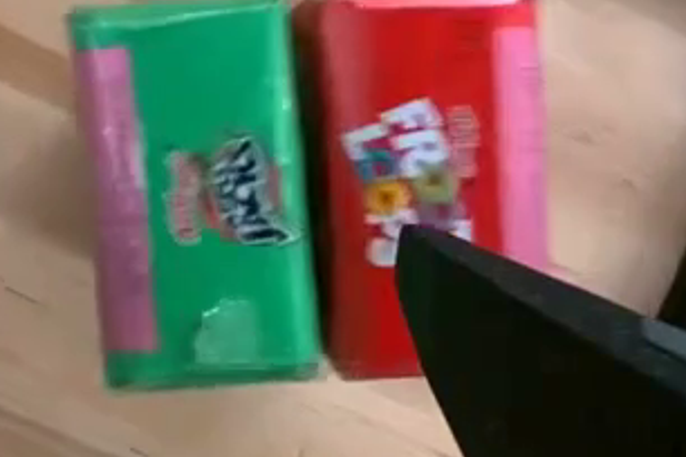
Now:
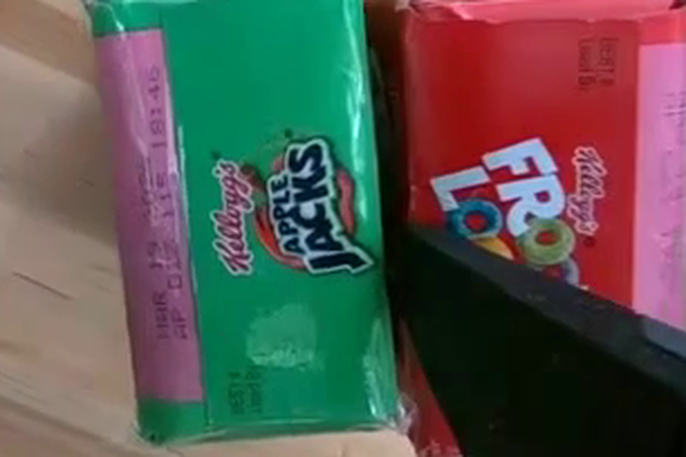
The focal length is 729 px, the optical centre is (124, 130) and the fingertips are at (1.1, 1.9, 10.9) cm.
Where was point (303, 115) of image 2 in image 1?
[239, 117]
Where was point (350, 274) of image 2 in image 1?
[276, 246]
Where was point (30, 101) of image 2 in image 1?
[15, 127]
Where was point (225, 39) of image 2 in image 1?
[179, 56]
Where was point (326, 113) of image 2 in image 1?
[257, 116]
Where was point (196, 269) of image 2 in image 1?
[152, 240]
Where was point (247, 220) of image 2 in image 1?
[194, 200]
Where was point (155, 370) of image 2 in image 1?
[120, 326]
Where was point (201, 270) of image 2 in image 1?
[155, 240]
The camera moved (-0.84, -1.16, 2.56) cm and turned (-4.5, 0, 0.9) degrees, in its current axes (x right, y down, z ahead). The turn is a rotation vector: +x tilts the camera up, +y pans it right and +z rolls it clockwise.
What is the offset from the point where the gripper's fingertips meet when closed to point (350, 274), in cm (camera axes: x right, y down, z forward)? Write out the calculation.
Same point in image 1: (276, 246)
Lens distortion: small
Without the rotation = (276, 246) rotated by (4.5, 0, -0.9) degrees = (276, 186)
Parallax in y = 186 − 274 = -88 px
Pixels from centre = 186 − 130 = 56 px
Depth = (focal length × move down − pixels from centre × move ahead) ÷ parallax = (729 × (-1.16) − 56 × 2.56) ÷ (-88) = (-845.64 − 143.36) ÷ (-88) = -989 ÷ (-88) = 11.2 cm
Right of the camera = (x − centre x) × depth ÷ focal length = (350 − 124) × 11.2 ÷ 729 = 3.5 cm
Down from the camera = (y − centre y) × depth ÷ focal length = (274 − 130) × 11.2 ÷ 729 = 2.2 cm
From the fingertips = (right, down, depth) − fingertips = (3.5, 2.2, 11.2) − (1.1, 1.9, 10.9) = (2.4, 0.3, 0.3) cm
Would the fingertips close on that exact spot? maybe
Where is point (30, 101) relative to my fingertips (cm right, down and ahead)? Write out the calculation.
Same point in image 1: (15, 127)
Lens distortion: small
Without the rotation = (15, 127) rotated by (4.5, 0, -0.9) degrees = (14, 71)
Parallax in y = 71 − 101 = -30 px
Pixels from centre = 71 − 130 = -59 px
Depth = (focal length × move down − pixels from centre × move ahead) ÷ parallax = (729 × (-1.16) − (-59) × 2.56) ÷ (-30) = (-845.64 − (-151.04)) ÷ (-30) = -694.6 ÷ (-30) = 23.2 cm
Right of the camera = (x − centre x) × depth ÷ focal length = (30 − 124) × 23.2 ÷ 729 = -3.0 cm
Down from the camera = (y − centre y) × depth ÷ focal length = (101 − 130) × 23.2 ÷ 729 = -0.9 cm
From the fingertips = (right, down, depth) − fingertips = (-3.0, -0.9, 23.2) − (1.1, 1.9, 10.9) = (-4.1, -2.8, 12.3) cm
Would the fingertips close on that exact spot? no
